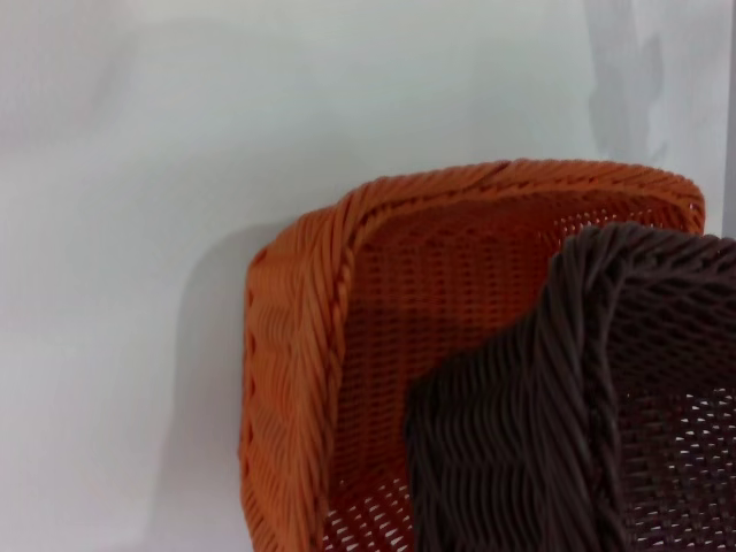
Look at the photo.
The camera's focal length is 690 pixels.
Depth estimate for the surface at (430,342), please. 383 mm
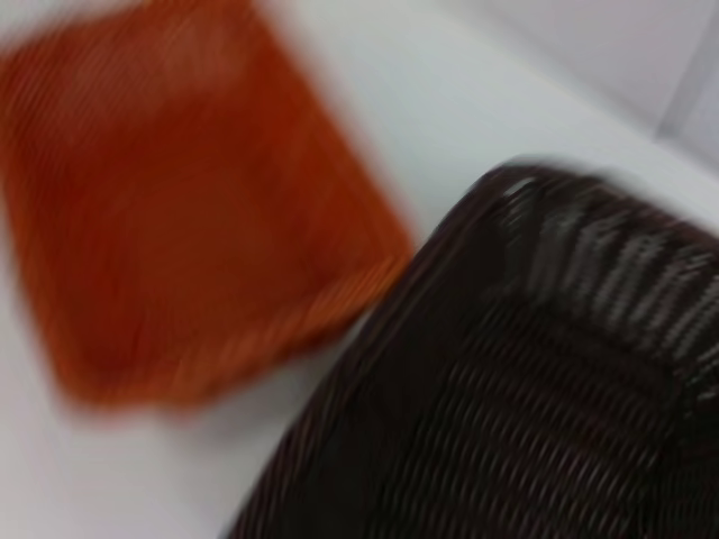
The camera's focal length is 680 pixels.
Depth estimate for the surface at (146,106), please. 520 mm
